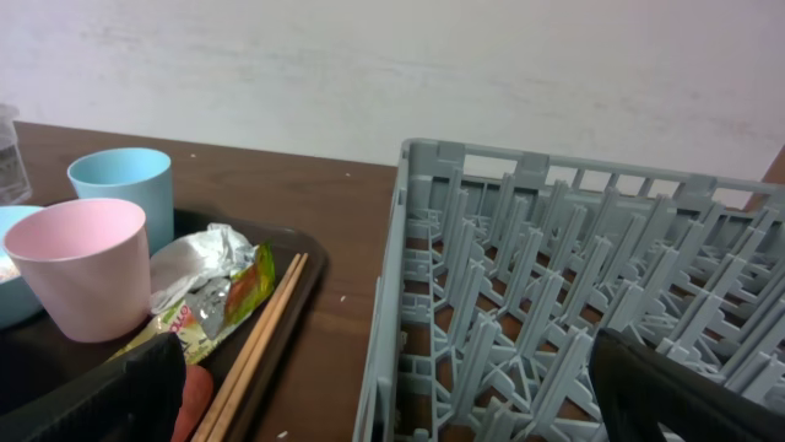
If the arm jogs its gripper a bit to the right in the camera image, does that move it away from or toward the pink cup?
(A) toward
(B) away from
B
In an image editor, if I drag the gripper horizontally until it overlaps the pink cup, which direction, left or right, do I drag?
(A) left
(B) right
A
